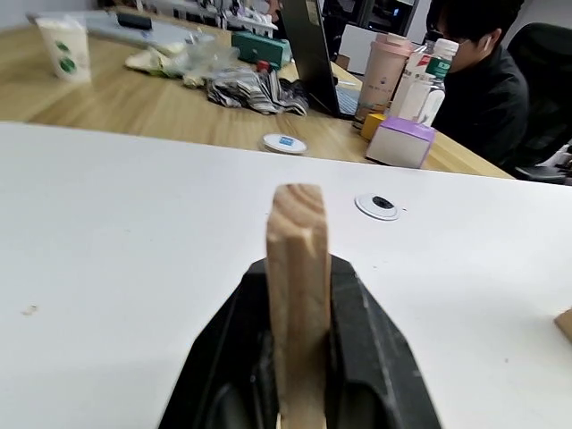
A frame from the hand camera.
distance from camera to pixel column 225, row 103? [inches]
21.1

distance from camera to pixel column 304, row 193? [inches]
2.9

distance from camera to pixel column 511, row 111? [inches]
32.2

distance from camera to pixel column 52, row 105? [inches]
14.9

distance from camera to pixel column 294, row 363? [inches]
2.6

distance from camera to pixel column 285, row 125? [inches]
20.8

